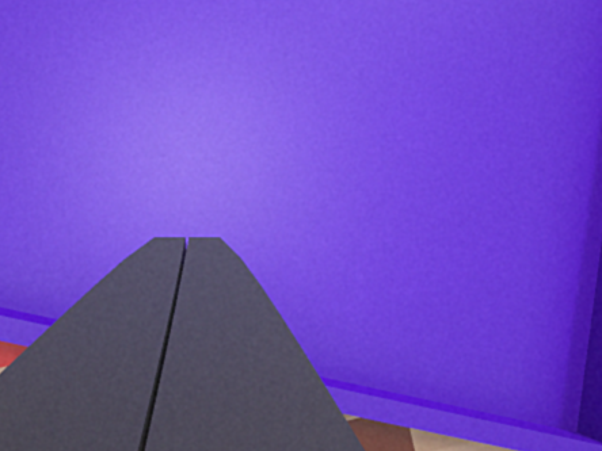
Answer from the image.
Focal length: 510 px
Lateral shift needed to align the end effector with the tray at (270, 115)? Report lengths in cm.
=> right: 2.3 centimeters
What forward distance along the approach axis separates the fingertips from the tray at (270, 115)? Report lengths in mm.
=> 65 millimeters
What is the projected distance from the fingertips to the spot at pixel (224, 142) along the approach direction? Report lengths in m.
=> 0.058 meters
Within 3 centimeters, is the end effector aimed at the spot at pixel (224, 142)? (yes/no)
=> yes
